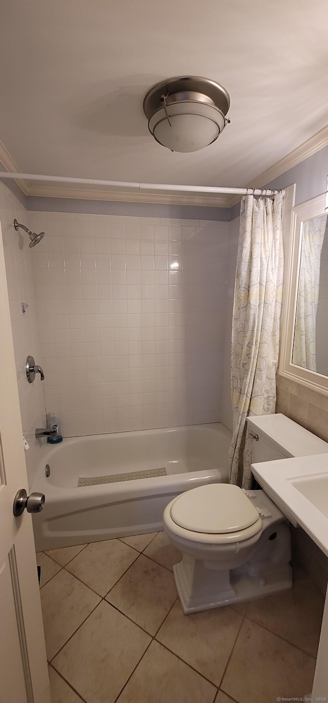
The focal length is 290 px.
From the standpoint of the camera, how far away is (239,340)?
173 cm

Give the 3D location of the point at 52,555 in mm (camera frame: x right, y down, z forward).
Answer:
(-662, 1214, 1697)

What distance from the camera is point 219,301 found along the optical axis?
7.82ft

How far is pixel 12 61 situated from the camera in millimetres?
916

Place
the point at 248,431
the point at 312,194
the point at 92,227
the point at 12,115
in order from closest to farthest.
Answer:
the point at 12,115 < the point at 312,194 < the point at 248,431 < the point at 92,227

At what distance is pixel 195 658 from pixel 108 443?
4.58 feet

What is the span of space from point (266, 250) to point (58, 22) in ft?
3.99

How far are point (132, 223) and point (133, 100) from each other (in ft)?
3.45

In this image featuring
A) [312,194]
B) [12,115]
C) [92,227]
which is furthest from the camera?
[92,227]

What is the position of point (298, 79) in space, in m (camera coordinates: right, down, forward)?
(0.46, -0.93, 0.98)

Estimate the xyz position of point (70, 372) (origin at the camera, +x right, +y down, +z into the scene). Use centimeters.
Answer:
(-73, 17, 224)

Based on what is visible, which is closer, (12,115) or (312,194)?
(12,115)

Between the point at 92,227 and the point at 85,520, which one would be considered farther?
the point at 92,227

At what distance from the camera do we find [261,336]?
1624 millimetres

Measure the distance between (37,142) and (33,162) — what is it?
0.25 meters

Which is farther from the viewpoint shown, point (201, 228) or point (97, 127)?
point (201, 228)

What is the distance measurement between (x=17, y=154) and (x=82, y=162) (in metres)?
0.33

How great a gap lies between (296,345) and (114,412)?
4.91 ft

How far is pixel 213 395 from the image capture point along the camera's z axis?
2.54m

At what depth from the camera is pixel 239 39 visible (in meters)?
0.84

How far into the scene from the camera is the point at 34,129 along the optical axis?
1.27 meters

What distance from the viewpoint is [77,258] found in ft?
6.88

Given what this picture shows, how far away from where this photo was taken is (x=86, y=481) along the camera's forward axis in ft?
7.22
